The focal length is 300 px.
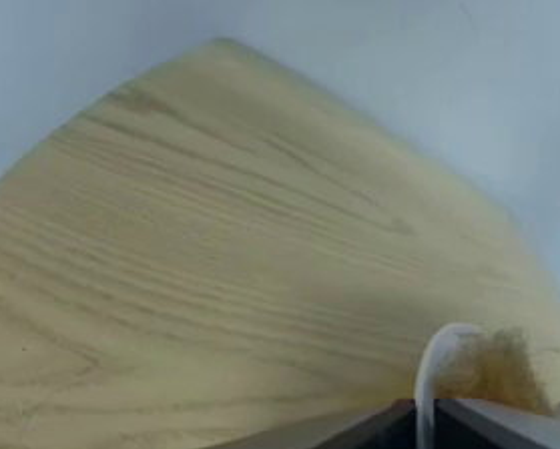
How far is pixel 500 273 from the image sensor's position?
259 mm

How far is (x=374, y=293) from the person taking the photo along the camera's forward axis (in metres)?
0.179

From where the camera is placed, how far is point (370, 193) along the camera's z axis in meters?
0.260

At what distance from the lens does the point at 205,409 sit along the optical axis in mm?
108

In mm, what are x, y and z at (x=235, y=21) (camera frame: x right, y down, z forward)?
(-71, -250, 365)

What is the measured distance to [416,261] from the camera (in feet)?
0.712

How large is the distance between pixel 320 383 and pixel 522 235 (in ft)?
1.503

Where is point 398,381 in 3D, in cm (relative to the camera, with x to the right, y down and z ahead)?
(5.6, 8.3, 13.8)

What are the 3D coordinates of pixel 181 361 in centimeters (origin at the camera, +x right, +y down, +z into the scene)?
(-4.1, 5.1, 11.9)

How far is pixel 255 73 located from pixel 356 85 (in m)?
0.140

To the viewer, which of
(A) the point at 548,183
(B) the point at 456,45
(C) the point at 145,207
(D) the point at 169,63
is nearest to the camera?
(C) the point at 145,207

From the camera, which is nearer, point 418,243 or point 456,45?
point 418,243

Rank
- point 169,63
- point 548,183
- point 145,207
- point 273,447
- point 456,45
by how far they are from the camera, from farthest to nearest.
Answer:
point 548,183 → point 456,45 → point 169,63 → point 145,207 → point 273,447

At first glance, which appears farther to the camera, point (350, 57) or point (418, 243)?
point (350, 57)

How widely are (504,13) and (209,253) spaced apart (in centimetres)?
44.5

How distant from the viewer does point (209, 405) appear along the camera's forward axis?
10.9 cm

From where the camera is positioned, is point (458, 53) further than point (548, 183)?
No

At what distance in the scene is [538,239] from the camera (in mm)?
503

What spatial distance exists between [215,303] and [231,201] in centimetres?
6.8

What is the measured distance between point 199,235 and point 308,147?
0.144m

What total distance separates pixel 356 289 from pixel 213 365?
0.302 feet

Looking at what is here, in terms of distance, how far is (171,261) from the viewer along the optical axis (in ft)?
0.487

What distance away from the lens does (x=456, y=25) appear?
309 millimetres
